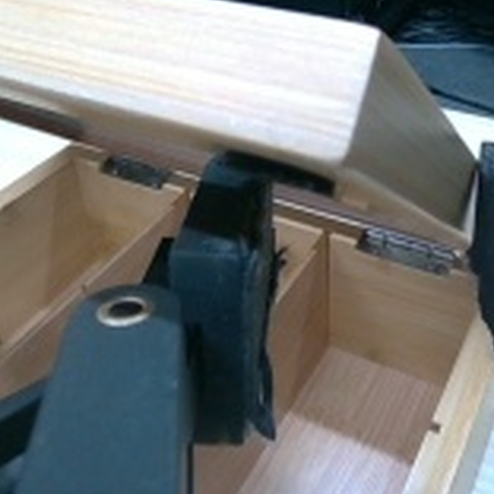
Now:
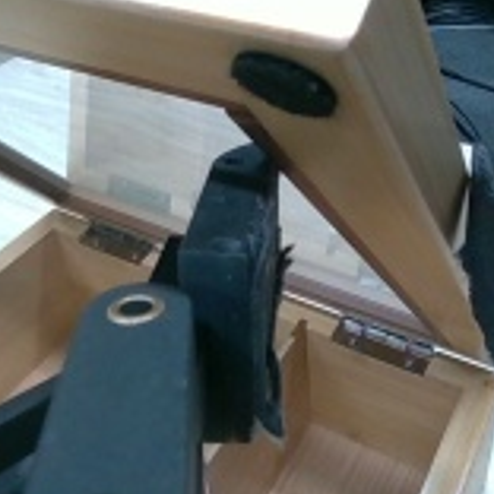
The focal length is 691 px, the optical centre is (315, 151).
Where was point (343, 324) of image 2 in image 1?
[366, 235]
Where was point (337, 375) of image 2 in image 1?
[359, 287]
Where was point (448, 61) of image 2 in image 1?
[427, 77]
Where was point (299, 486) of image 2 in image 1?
[319, 401]
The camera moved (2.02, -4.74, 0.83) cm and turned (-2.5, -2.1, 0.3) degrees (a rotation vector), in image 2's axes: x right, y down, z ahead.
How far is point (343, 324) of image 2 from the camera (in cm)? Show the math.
In image 1: (366, 235)
Lens distortion: small
Without the rotation = (366, 235) rotated by (2.5, 2.1, -0.3) degrees = (392, 204)
Shift in y = 204 - 324 = -120 px
Pixels from centre = 204 - 151 = 53 px
Depth = (focal length * move down - pixels from centre * move ahead) / shift = (691 * (-4.74) - 53 * 0.83) / (-120) = (-3275.34 - 43.99) / (-120) = -3319.33 / (-120) = 27.7 cm
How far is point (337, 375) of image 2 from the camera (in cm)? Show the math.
In image 1: (359, 287)
Lens distortion: small
Without the rotation = (359, 287) rotated by (2.5, 2.1, -0.3) degrees = (385, 256)
Shift in y = 256 - 375 = -119 px
Pixels from centre = 256 - 151 = 105 px
Depth = (focal length * move down - pixels from centre * move ahead) / shift = (691 * (-4.74) - 105 * 0.83) / (-119) = (-3275.34 - 87.15) / (-119) = -3362.49 / (-119) = 28.3 cm
